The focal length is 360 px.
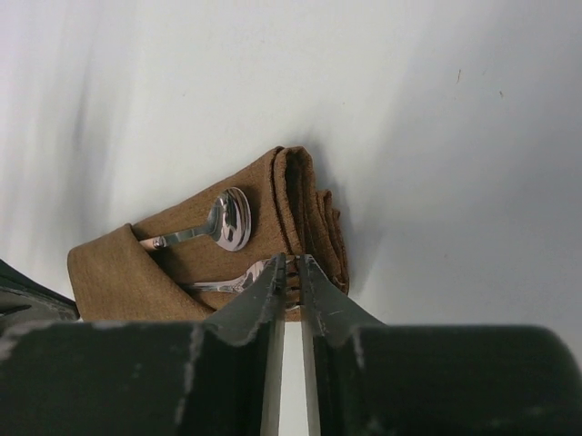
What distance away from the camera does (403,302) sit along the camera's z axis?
0.181 metres

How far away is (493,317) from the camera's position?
0.159 metres

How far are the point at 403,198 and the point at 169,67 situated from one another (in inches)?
8.49

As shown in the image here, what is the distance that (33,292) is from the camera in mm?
295

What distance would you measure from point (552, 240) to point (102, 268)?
321mm

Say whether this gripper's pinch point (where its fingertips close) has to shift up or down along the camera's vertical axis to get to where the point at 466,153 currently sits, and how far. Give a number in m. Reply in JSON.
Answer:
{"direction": "up", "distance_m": 0.043}

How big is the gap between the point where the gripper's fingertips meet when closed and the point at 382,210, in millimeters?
61

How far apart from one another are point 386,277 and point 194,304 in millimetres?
142

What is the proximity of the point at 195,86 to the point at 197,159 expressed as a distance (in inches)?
2.12

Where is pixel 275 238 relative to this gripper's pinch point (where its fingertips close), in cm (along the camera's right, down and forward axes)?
(-1.2, -0.2, 5.3)

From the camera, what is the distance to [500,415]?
29 mm

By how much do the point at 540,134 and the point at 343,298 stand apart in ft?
0.385

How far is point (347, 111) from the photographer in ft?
0.645

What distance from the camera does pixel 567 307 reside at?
0.474ft

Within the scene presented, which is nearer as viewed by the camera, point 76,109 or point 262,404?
point 262,404

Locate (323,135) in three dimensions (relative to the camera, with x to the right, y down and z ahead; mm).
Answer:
(14, -44, 206)

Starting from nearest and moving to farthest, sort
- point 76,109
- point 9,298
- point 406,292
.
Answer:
point 406,292 → point 9,298 → point 76,109

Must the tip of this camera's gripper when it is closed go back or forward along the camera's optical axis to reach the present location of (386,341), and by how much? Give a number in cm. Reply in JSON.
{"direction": "back", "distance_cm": 11.6}

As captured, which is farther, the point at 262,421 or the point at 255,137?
the point at 255,137

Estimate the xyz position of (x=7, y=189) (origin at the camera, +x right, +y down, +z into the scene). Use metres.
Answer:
(-0.397, -0.028, 0.476)

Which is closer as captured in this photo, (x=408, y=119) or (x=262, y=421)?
(x=262, y=421)

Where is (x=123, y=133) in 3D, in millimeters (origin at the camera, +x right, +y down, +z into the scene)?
(-159, -71, 320)

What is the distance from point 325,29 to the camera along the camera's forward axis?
0.204m

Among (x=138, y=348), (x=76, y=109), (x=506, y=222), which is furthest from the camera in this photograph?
(x=76, y=109)

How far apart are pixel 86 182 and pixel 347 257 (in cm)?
29.7

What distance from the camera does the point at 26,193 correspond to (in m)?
0.442

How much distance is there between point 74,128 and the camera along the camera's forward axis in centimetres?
37.0
